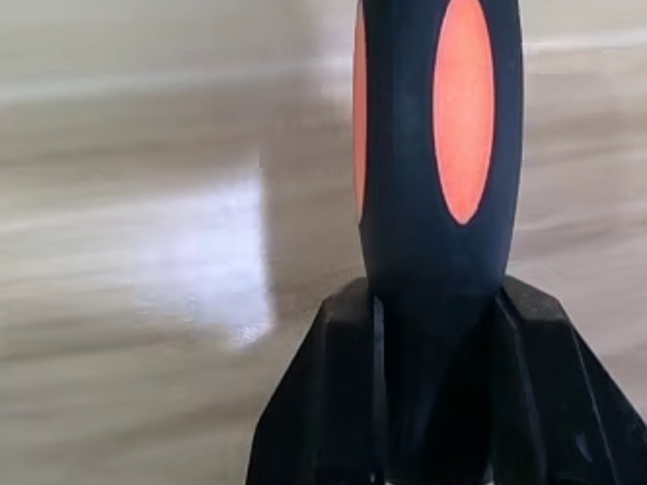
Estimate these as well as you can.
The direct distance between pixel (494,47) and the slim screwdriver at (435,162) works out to 1.9 centimetres.
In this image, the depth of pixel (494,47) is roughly 11.4 centimetres.
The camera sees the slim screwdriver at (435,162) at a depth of 11.3 centimetres.
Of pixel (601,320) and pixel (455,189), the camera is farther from pixel (601,320).
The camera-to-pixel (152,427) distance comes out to 17.3 centimetres.
